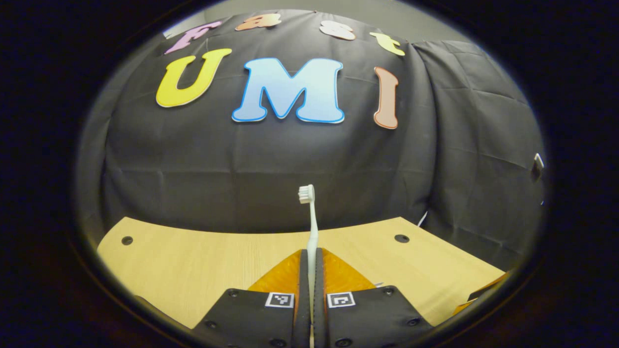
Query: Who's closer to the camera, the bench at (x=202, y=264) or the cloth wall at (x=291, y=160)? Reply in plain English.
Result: It's the bench.
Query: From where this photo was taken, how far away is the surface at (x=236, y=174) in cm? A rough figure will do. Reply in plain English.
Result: I'd estimate 51 cm.
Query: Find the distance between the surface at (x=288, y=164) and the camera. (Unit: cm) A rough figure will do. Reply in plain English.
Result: I'd say 56 cm.
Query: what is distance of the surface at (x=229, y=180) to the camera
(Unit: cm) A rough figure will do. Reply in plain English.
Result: 50 cm.
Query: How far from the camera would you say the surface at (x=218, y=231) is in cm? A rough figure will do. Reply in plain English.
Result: The camera is 49 cm from the surface at (x=218, y=231).
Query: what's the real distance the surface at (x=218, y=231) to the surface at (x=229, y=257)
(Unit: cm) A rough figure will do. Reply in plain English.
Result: The distance is about 24 cm.
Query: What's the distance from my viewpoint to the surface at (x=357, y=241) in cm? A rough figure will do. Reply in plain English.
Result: Close to 42 cm.
